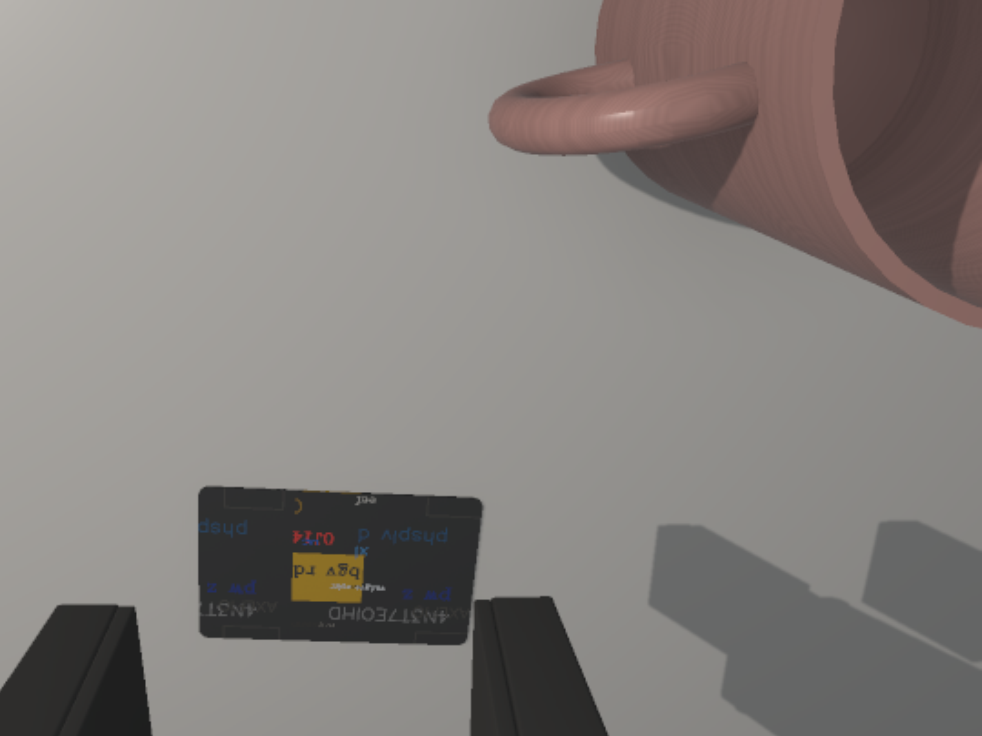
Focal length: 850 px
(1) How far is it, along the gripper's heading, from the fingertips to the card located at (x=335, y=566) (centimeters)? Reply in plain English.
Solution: Measured along the approach axis, the fingertips are short of the card located at (x=335, y=566) by 13.9 cm.
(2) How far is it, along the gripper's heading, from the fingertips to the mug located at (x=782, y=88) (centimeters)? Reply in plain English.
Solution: Measured along the approach axis, the fingertips are short of the mug located at (x=782, y=88) by 4.0 cm.
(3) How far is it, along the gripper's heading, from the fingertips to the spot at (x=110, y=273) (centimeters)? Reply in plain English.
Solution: Measured along the approach axis, the fingertips are short of the spot at (x=110, y=273) by 13.9 cm.
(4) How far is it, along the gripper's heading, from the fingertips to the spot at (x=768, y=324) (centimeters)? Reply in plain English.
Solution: Measured along the approach axis, the fingertips are short of the spot at (x=768, y=324) by 14.3 cm.
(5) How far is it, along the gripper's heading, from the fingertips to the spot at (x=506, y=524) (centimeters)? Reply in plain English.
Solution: Measured along the approach axis, the fingertips are short of the spot at (x=506, y=524) by 14.1 cm.
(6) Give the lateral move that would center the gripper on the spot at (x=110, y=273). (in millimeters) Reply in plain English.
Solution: The side offset from the fingertips to the spot at (x=110, y=273) works out to 65 mm left.
